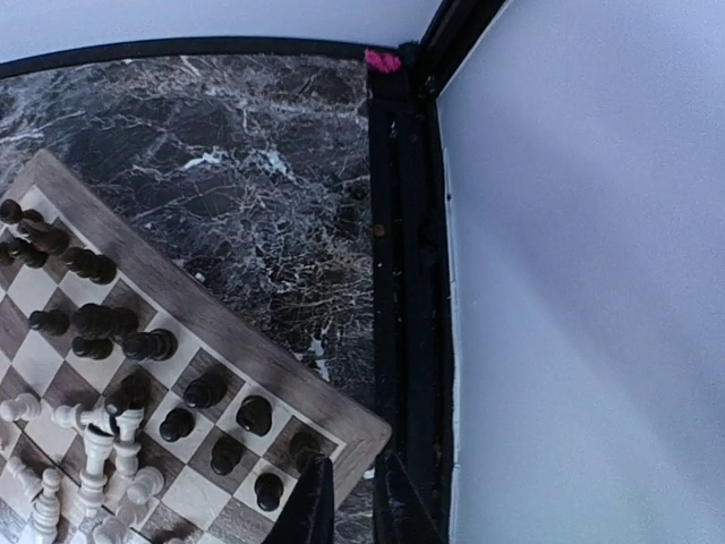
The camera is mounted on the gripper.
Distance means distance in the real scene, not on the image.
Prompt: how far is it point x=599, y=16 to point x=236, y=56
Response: Just about 9.6 inches.

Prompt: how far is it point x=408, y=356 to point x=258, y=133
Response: Just about 7.2 inches.

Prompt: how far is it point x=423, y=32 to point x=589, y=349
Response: Just about 10.5 inches.

